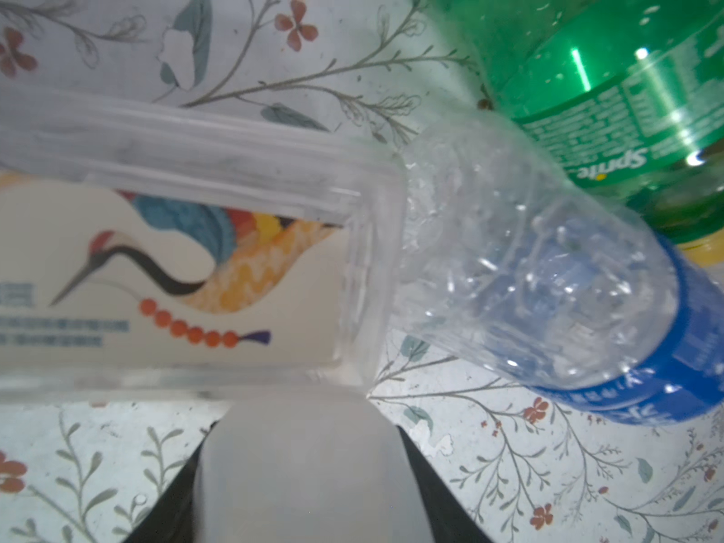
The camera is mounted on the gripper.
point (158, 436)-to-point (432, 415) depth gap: 0.051 m.
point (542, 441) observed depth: 0.195 m.
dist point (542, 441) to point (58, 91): 0.268 m.
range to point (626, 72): 0.092 m.
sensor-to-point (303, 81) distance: 0.107 m.
